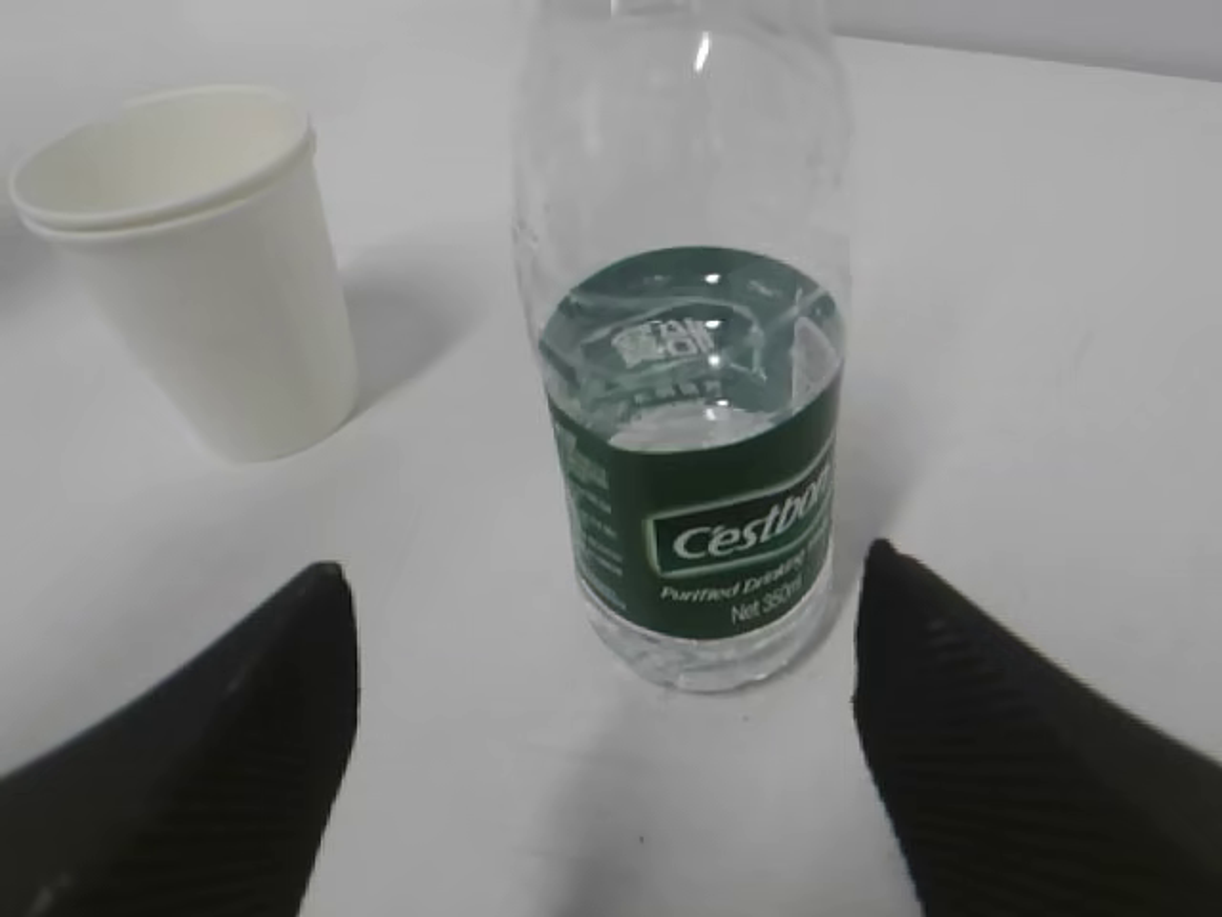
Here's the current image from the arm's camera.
<question>Which of the bottle and the cup is at the front, depth-wise?</question>
<answer>the bottle</answer>
<question>How wide is the cup where the fingers would close on it, in inches?</question>
<answer>2.5in</answer>
